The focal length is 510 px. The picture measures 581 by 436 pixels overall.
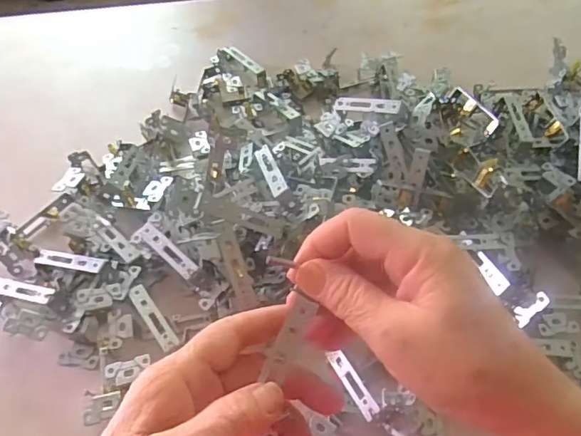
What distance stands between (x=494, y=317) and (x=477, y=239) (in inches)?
7.76

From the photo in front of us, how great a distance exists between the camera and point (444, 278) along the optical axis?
237 millimetres

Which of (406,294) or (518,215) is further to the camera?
(518,215)

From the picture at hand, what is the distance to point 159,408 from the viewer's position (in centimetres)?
24.4

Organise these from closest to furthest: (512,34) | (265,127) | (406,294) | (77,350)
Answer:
(406,294)
(77,350)
(265,127)
(512,34)

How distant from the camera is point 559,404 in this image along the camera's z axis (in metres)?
0.219

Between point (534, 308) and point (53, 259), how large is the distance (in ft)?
1.309

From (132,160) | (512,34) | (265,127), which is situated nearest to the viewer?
(132,160)

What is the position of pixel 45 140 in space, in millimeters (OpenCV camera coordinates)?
(-274, -87, 597)

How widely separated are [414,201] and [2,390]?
0.373m

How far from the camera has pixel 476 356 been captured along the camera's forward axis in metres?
0.217

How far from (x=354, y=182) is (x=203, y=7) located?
0.431m

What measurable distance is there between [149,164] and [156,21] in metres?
0.289

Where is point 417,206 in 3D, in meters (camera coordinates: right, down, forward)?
(0.113, -0.010, 0.450)

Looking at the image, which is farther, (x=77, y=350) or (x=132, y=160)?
(x=132, y=160)

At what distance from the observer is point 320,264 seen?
0.884ft

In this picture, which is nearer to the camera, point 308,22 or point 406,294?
point 406,294

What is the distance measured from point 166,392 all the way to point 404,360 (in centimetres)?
11.3

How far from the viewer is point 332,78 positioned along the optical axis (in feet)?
2.003

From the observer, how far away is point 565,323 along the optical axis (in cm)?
40.2

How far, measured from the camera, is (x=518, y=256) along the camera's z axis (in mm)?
429

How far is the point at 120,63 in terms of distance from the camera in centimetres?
67.4

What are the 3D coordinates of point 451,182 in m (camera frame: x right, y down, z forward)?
(0.148, -0.032, 0.464)
